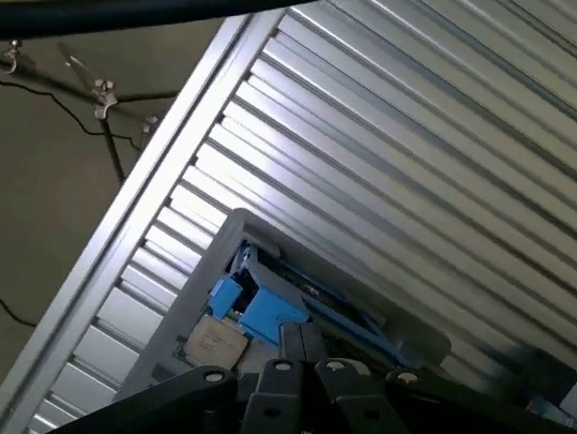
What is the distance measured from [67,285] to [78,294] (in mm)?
11

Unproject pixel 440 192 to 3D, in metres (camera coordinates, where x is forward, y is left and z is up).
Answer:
(0.353, -0.125, 0.020)

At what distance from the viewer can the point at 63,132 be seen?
1.168 meters

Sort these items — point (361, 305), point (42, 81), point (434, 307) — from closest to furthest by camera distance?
point (361, 305), point (434, 307), point (42, 81)

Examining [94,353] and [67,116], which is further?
[67,116]

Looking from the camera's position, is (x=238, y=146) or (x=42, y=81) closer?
(x=238, y=146)

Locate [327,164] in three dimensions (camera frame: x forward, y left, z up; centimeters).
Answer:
(34.6, -3.1, 4.3)

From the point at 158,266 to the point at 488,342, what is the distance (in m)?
0.289

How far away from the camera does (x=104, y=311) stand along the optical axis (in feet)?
1.134

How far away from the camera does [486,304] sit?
0.365 meters

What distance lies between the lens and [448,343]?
364 mm

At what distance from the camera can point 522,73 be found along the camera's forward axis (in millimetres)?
348

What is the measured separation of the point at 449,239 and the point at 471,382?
0.418ft

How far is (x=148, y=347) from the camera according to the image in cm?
34.3

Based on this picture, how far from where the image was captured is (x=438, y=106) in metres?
0.347

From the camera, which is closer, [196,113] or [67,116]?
[196,113]

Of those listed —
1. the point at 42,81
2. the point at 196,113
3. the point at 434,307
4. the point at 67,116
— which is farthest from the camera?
the point at 67,116

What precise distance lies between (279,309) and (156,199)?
7.57 inches

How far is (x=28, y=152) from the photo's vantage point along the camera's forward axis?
1168 mm

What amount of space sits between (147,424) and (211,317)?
0.249 meters

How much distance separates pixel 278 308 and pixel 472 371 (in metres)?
0.261

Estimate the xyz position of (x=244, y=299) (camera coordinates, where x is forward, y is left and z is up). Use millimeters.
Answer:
(189, 20, -37)

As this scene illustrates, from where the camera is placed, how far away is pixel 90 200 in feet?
3.876
